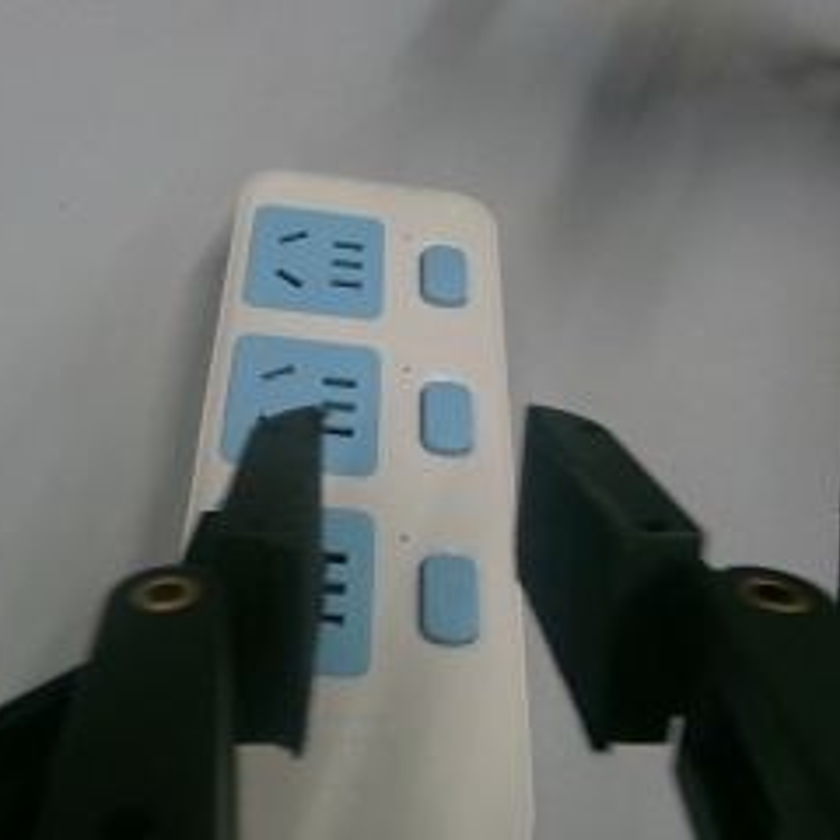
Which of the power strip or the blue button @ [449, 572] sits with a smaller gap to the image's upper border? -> the power strip
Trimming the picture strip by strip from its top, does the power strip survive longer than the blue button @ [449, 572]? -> no
